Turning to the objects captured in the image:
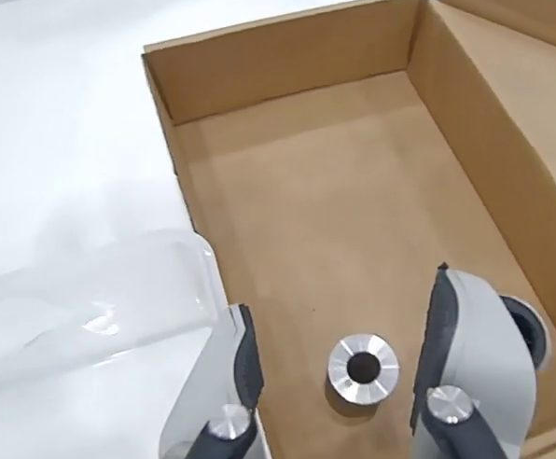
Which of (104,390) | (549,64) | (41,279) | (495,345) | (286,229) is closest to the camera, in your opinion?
(495,345)

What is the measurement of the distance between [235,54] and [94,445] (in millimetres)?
278

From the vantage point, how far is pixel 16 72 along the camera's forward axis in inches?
17.06

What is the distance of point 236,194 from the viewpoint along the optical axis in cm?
35.0

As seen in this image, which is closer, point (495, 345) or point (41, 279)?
point (495, 345)

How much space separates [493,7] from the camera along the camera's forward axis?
0.364 m

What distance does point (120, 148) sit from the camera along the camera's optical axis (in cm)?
38.3

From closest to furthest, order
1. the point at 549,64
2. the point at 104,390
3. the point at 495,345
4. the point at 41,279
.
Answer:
1. the point at 495,345
2. the point at 41,279
3. the point at 104,390
4. the point at 549,64

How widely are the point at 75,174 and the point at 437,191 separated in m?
0.274

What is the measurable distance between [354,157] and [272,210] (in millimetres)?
79

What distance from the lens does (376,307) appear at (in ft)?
0.965

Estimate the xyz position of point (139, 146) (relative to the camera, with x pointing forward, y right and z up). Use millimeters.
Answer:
(382, -106, 63)

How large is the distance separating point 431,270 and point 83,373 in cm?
23.7

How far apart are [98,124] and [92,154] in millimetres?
29

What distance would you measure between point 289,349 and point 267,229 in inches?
3.57

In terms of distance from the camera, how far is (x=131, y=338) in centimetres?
29.0

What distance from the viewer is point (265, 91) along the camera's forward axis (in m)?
0.386

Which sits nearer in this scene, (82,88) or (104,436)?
(104,436)

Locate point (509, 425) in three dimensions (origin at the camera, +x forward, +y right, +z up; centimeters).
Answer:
(8.4, 4.9, -4.1)

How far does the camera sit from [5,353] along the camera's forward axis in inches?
10.27

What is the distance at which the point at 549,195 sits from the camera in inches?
10.26

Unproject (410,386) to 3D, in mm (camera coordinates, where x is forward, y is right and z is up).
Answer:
(264, 81, -97)

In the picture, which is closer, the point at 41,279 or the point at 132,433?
the point at 41,279
